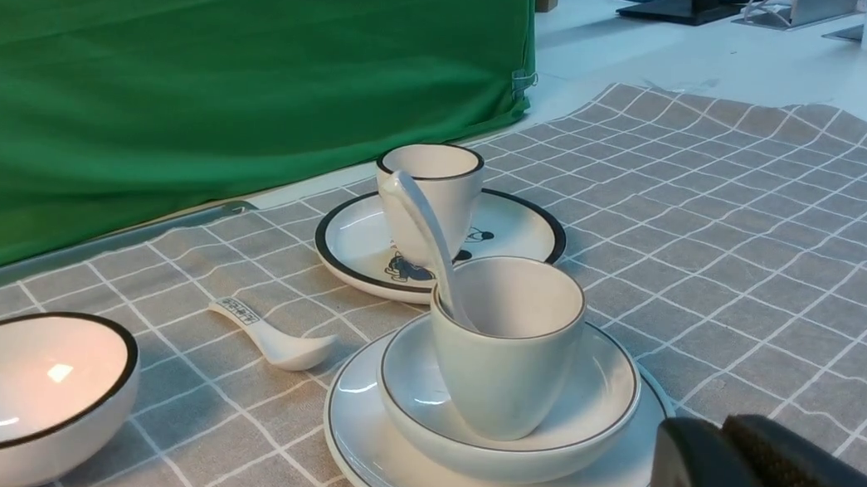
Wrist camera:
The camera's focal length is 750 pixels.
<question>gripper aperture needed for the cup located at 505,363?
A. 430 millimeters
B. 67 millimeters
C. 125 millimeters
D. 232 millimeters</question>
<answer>B.</answer>
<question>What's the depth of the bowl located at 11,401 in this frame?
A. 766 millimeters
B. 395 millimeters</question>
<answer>B.</answer>
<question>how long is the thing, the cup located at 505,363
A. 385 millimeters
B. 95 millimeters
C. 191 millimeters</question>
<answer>B.</answer>
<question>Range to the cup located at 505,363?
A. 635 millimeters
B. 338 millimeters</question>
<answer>B.</answer>
